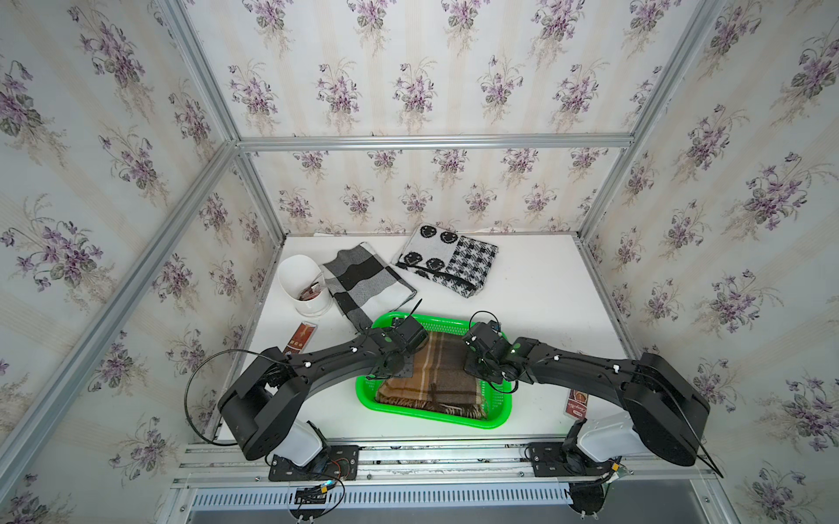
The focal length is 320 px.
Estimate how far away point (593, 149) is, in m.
1.019
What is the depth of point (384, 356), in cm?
60.4
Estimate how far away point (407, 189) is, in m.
1.132
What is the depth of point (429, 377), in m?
0.840
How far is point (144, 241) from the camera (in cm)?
66.7
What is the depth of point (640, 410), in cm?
42.7
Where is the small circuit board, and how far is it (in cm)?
(309, 494), 72.1 cm
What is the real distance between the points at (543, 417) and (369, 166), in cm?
90.1
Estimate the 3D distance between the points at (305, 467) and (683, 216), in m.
1.064
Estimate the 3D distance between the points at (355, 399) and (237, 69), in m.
0.890
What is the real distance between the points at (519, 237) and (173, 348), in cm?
112.5
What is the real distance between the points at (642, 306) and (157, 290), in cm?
128.3
